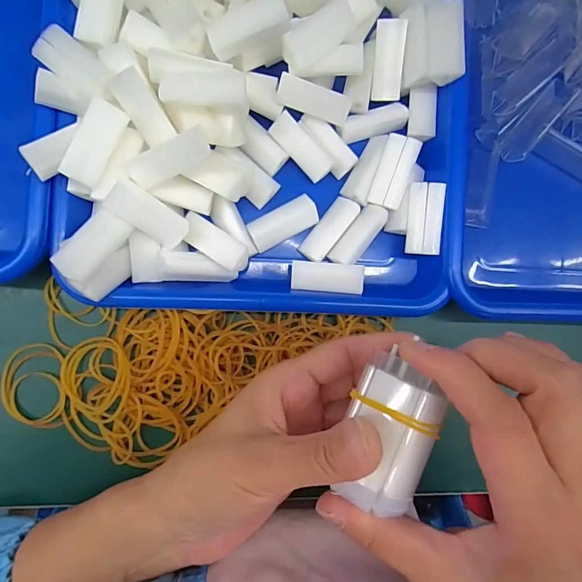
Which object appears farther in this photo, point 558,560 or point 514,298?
point 514,298

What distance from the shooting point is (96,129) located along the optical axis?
21.4cm

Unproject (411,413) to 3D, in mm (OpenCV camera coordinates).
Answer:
(48, 49, 161)

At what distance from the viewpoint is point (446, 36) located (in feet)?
0.785

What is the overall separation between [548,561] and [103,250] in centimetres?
23.4

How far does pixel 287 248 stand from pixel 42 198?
146mm

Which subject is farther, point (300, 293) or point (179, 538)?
point (300, 293)

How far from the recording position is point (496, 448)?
0.138 metres

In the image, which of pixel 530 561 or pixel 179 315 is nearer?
pixel 530 561

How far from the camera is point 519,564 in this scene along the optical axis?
0.457ft

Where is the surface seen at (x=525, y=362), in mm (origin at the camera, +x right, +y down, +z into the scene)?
(85, 26, 146)

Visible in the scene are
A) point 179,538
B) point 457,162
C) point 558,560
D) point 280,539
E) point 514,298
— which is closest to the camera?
point 558,560

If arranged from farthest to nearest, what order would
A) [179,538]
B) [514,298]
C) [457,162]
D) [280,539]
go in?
[514,298] > [457,162] > [280,539] > [179,538]

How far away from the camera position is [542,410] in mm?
141

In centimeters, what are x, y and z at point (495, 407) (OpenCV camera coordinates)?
(7.1, 4.1, 13.9)

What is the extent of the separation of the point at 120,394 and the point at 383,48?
26.7 centimetres

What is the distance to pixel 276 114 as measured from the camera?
252 millimetres

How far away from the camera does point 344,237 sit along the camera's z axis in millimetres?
265

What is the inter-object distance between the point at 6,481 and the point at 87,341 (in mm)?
305

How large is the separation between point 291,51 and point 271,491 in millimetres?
228

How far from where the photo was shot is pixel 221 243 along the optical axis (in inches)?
9.40

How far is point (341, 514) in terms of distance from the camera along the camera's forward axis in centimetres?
16.1

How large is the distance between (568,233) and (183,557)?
30.7 cm
